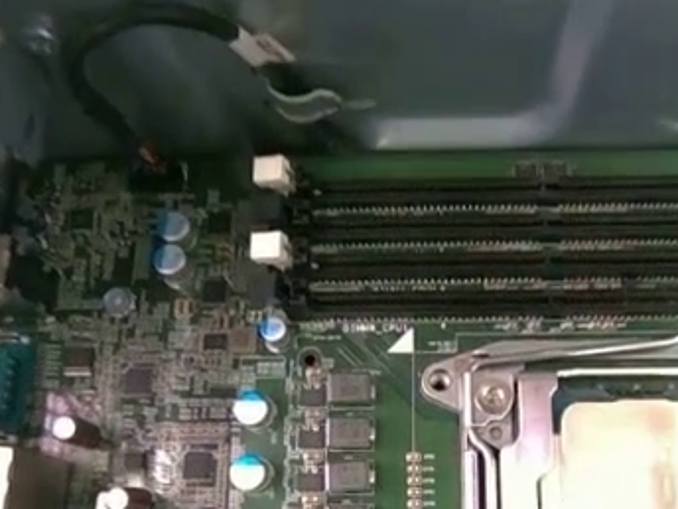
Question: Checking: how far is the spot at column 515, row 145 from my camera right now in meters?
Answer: It's 0.208 m away.

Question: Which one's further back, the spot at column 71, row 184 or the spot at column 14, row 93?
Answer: The spot at column 71, row 184 is the more distant one.

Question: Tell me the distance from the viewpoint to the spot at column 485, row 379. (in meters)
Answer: 0.182 m or so.

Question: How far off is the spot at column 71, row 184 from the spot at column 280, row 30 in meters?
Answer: The distance is about 0.080 m.

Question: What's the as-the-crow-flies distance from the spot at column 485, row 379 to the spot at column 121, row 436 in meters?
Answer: Straight line: 0.090 m.

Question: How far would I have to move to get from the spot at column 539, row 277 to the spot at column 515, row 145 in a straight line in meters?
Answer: roughly 0.038 m

